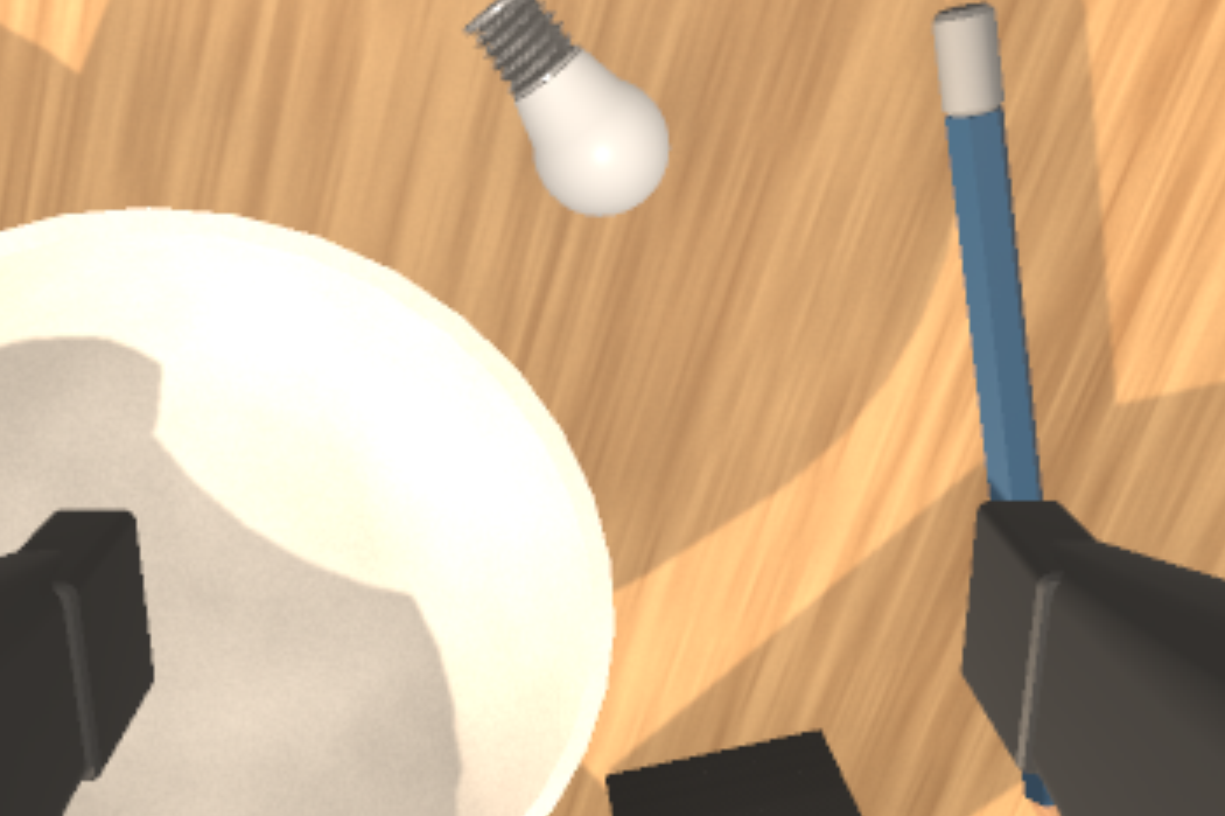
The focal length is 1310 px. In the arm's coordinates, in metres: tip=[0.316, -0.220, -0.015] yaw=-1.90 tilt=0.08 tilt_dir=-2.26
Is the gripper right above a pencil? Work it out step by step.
Pencil: pixel (992, 271)
Spot straight below the gripper: (530, 433)
Error right in the picture ≈ 0.072 m
Error up in the picture ≈ 0.016 m
Picture right, in the arm's axes = (cos(yaw), sin(yaw)) = (cos(-1.90), sin(-1.90)) = (-0.323, -0.946)
Picture up, in the arm's axes = (-sin(yaw), cos(yaw)) = (0.946, -0.323)
Move = error right × picture right + error up × picture up = 0.072 × (-0.323, -0.946) + 0.016 × (0.946, -0.323) = (-0.008, -0.073) m
New position = tip + move = (0.316, -0.220) + (-0.008, -0.073) = (0.308, -0.293) m
Length of the move = √((-0.008)² + (-0.073)²) = 0.073 m
Lined up (within 0.02 m)? 0.073 ≥ 0.02, so no
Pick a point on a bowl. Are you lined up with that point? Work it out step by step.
Bowl: pixel (281, 558)
Spot straight below the gripper: (530, 433)
Error right in the picture ≈ -0.040 m
Error up in the picture ≈ -0.029 m
Picture right, in the arm's axes = (cos(yaw), sin(yaw)) = (cos(-1.90), sin(-1.90)) = (-0.323, -0.946)
Picture up, in the arm's axes = (-sin(yaw), cos(yaw)) = (0.946, -0.323)
Move = error right × picture right + error up × picture up = -0.040 × (-0.323, -0.946) + (-0.029) × (0.946, -0.323) = (-0.015, 0.047) m
New position = tip + move = (0.316, -0.220) + (-0.015, 0.047) = (0.301, -0.173) m
Length of the move = √((-0.015)² + 0.047²) = 0.049 m
Lined up (within 0.02 m)? 0.049 ≥ 0.02, so no
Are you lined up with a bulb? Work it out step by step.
Bulb: pixel (575, 110)
Spot straight below the gripper: (530, 433)
Error right in the picture ≈ 0.008 m
Error up in the picture ≈ 0.042 m
Picture right, in the arm's axes = (cos(yaw), sin(yaw)) = (cos(-1.90), sin(-1.90)) = (-0.323, -0.946)
Picture up, in the arm's axes = (-sin(yaw), cos(yaw)) = (0.946, -0.323)
Move = error right × picture right + error up × picture up = 0.008 × (-0.323, -0.946) + 0.042 × (0.946, -0.323) = (0.037, -0.021) m
New position = tip + move = (0.316, -0.220) + (0.037, -0.021) = (0.353, -0.241) m
Length of the move = √(0.037² + (-0.021)²) = 0.043 m
Lined up (within 0.02 m)? 0.043 ≥ 0.02, so no
